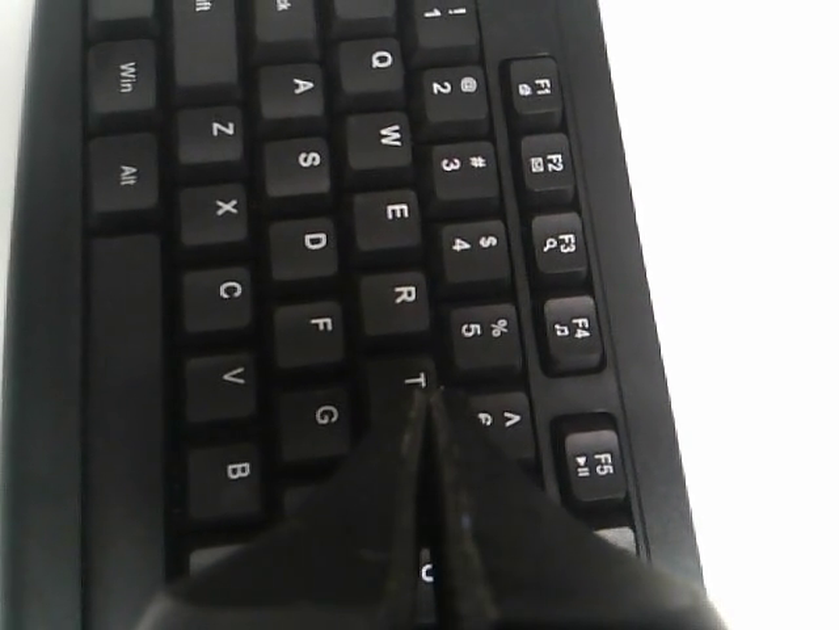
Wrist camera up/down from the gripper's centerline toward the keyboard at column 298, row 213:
up
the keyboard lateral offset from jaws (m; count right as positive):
-0.028
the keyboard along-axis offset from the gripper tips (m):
0.042
